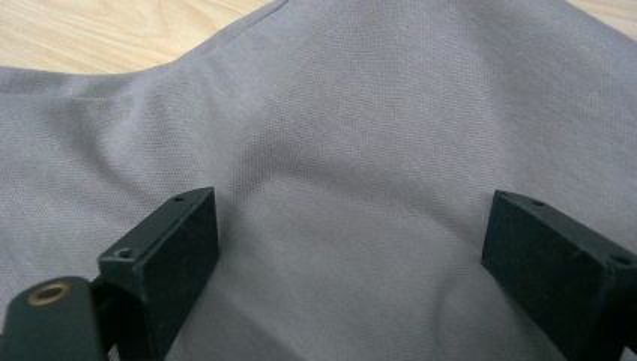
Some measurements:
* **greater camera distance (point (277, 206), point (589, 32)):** point (589, 32)
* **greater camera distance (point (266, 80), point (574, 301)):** point (266, 80)
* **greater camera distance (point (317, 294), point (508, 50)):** point (508, 50)
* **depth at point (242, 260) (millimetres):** 106
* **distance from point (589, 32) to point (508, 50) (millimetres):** 34
